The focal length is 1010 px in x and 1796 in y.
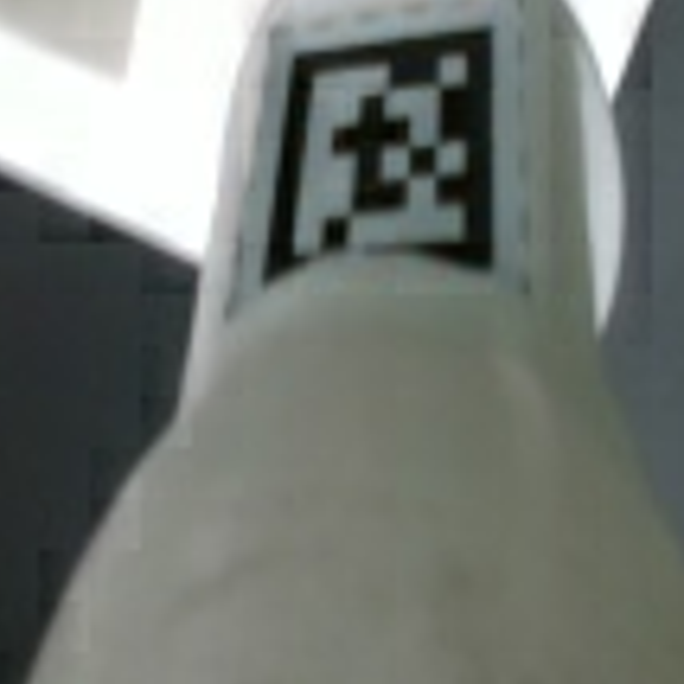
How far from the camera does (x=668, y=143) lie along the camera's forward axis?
0.818ft

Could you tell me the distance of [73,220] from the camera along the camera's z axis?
0.256 meters

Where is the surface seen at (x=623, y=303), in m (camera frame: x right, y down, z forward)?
(0.074, -0.006, 0.269)

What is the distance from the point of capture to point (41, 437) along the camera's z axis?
286 millimetres

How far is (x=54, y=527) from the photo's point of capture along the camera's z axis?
301 millimetres

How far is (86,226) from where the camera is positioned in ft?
0.842

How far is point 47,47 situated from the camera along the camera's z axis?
0.207 metres

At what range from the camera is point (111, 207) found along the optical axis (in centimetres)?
21.6

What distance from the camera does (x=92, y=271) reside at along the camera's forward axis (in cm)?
26.3

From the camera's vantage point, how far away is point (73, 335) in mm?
271
